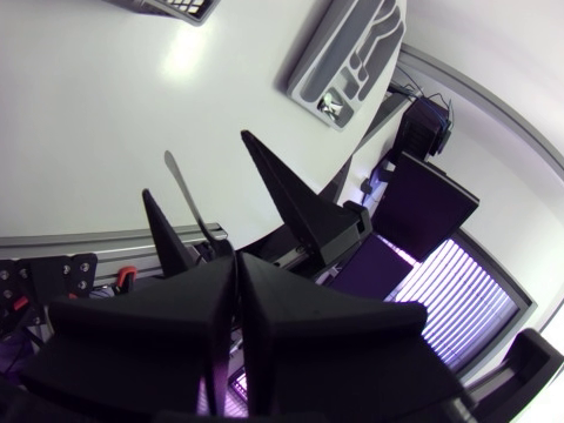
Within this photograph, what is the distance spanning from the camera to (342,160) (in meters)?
0.87

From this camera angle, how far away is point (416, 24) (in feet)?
2.63

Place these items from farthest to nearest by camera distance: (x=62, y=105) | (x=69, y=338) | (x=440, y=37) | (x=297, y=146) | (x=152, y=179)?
1. (x=440, y=37)
2. (x=297, y=146)
3. (x=152, y=179)
4. (x=62, y=105)
5. (x=69, y=338)

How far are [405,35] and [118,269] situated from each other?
4.493 ft

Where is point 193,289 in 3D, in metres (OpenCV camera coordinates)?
(-0.021, 0.020, 0.061)

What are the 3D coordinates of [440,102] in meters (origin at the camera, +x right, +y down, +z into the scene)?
(0.902, -0.564, 1.200)

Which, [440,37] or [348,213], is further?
[440,37]

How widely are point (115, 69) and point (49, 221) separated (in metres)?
0.21

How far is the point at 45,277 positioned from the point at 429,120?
1456 millimetres

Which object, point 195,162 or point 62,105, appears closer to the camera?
point 62,105

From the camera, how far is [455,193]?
1030mm

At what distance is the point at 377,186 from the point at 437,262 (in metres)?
1.16

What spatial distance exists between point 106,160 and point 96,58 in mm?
128

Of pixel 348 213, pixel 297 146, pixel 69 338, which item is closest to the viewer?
pixel 69 338

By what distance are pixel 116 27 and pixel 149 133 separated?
143mm

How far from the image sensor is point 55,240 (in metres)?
0.26

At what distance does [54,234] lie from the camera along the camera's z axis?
259mm

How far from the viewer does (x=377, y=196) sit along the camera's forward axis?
5.467 feet

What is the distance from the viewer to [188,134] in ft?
1.13

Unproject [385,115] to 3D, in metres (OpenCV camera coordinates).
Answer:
(0.482, -0.415, 1.083)

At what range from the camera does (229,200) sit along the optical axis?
0.52 metres

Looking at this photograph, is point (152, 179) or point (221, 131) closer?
point (152, 179)

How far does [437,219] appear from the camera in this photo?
1.21 meters
